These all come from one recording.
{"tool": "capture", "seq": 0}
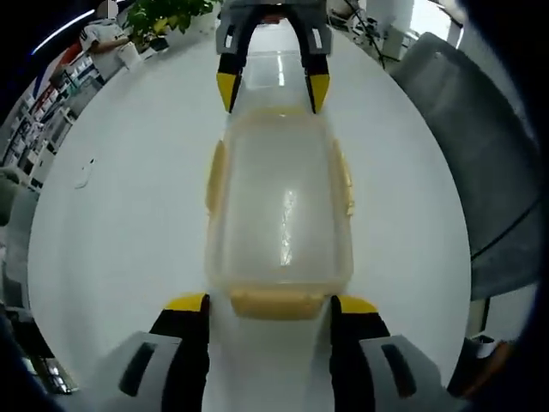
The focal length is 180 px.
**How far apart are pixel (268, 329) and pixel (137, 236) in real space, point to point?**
15.2 centimetres

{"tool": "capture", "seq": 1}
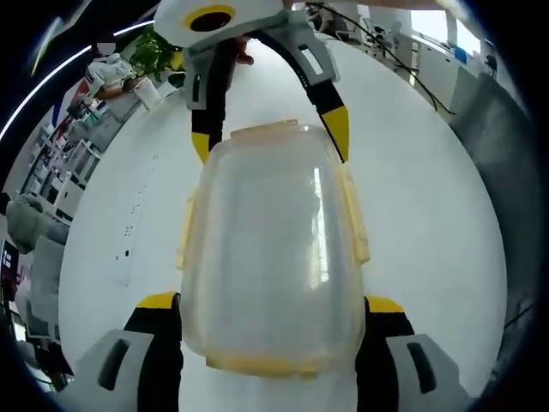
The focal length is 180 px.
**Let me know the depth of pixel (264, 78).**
37.9 centimetres

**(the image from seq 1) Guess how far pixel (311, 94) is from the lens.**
10.8 centimetres

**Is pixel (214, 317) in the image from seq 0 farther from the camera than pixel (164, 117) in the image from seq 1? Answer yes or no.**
No

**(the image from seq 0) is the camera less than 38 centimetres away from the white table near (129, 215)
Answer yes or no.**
Yes

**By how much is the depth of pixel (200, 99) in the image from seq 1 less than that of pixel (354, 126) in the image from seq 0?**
5.3 centimetres

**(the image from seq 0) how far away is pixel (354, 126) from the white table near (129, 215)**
27.7 centimetres

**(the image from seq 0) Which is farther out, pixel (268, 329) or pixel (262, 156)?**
Pixel (262, 156)

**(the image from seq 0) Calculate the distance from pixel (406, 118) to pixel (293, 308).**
28.6 centimetres

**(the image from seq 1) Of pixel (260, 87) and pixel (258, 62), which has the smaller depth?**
Pixel (260, 87)

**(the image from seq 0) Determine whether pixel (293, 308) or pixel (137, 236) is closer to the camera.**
Pixel (293, 308)

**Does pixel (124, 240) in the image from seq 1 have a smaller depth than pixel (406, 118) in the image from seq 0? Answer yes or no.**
No

